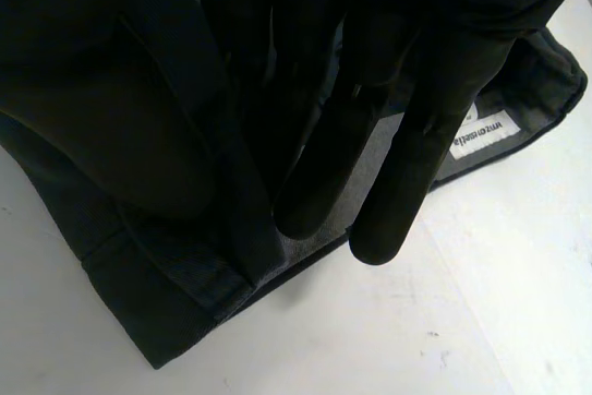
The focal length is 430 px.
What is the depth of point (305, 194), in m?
0.124
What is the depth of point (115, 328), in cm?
12.7
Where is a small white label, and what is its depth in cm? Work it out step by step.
Location: (486, 131)
Opposite edges: (476, 120), (487, 145)
Size in the image = √((487 − 476)² + (145 − 120)²) = 27 px
True size ≈ 1.7 cm
Distance = focal length × true size ÷ size in the image = 430 × 1.7 ÷ 27 = 27.1 cm
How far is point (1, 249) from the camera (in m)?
0.119
